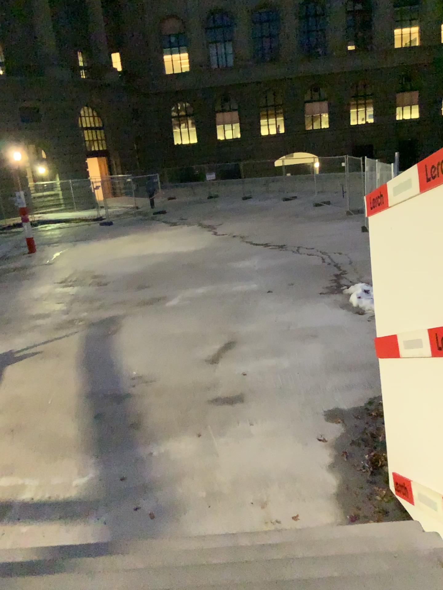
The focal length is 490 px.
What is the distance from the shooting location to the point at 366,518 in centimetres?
317

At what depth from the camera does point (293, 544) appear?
8.98ft

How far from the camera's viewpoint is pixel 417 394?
2.88 m

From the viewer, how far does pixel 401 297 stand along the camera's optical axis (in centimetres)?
287

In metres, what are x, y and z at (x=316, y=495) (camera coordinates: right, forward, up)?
(0.69, 3.57, -1.50)

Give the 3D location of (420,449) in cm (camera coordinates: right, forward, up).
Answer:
(118, 291, -95)

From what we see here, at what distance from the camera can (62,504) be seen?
374 cm

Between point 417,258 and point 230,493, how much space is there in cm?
225

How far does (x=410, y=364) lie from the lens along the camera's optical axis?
9.49ft

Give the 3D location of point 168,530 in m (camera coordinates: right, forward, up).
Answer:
(-0.34, 3.20, -1.57)

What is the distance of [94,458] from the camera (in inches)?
170

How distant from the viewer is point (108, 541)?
3.03 m

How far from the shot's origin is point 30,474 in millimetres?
4121

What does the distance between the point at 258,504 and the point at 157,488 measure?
856 mm
